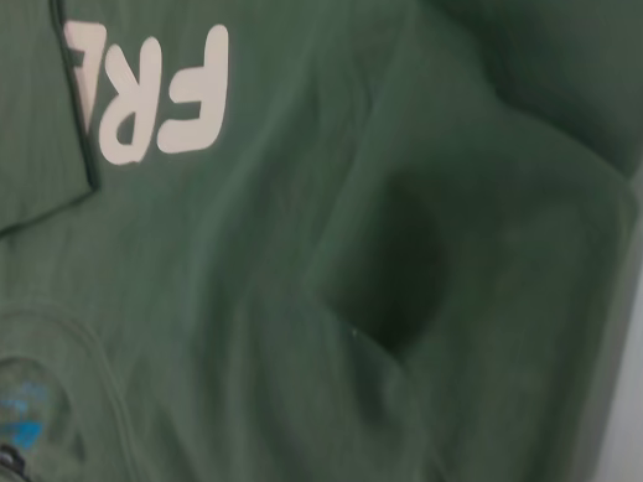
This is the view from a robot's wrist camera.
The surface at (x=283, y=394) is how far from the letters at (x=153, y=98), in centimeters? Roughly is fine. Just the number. 14
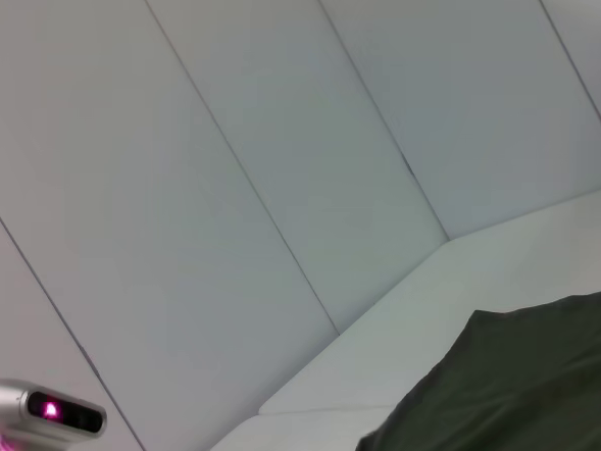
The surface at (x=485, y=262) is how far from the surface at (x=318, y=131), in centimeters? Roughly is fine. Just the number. 40
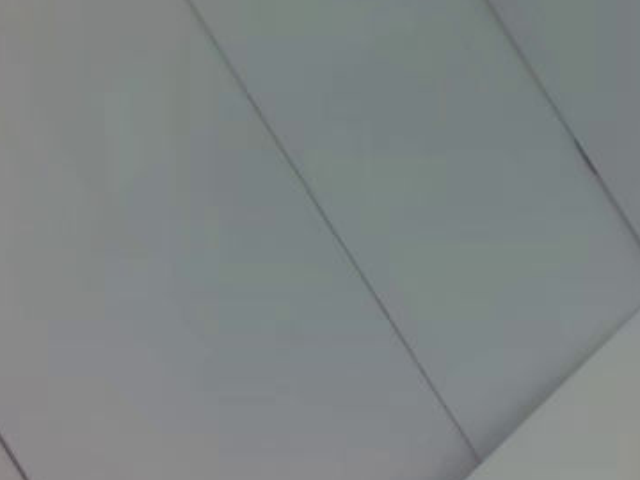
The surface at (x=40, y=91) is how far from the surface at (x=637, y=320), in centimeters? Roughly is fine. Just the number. 71
